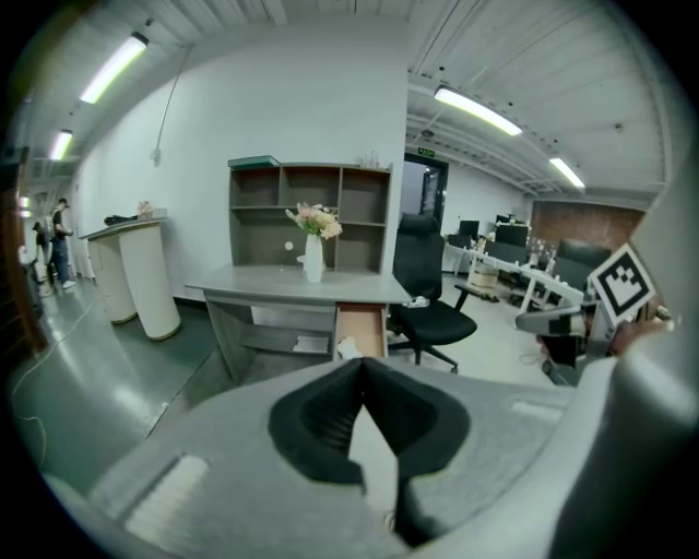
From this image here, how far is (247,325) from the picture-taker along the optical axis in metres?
0.951

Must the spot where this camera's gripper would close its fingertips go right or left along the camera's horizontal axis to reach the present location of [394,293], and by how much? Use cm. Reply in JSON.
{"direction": "right", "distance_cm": 15.4}

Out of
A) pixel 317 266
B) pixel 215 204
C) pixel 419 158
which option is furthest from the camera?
pixel 419 158

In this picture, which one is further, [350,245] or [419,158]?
[419,158]

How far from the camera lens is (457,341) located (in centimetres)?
85.0

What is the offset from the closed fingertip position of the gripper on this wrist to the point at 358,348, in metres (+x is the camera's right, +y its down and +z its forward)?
(0.005, 0.227, 0.501)

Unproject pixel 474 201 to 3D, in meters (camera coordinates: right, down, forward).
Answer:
(2.682, -1.706, 3.059)

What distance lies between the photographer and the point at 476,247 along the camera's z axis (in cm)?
243.6

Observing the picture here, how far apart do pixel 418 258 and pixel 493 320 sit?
4.950ft

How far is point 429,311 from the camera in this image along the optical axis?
107.2 cm

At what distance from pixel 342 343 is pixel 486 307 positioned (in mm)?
2485

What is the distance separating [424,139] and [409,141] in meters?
0.374

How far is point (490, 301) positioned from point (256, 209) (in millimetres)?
3208

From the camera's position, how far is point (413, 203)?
3599mm

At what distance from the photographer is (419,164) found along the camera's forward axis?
303.9 centimetres

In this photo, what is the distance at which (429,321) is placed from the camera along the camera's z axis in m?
0.941

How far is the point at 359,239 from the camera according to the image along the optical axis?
3.128 ft

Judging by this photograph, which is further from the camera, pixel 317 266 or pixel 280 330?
pixel 280 330

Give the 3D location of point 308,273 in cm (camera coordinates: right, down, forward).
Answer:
(-20.4, -1.5, 70.1)

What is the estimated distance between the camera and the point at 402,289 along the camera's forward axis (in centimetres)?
71.2

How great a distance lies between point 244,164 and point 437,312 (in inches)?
56.50

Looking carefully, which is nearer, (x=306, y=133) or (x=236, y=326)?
(x=306, y=133)

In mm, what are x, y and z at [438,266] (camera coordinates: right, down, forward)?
(665, -80, 1241)

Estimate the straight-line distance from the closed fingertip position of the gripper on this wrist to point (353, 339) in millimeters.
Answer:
545

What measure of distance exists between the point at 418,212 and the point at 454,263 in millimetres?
1482

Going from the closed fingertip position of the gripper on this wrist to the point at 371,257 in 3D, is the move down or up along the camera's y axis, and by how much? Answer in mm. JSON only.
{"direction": "up", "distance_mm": 174}

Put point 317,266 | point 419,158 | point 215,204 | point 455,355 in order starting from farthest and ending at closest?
point 419,158
point 455,355
point 215,204
point 317,266
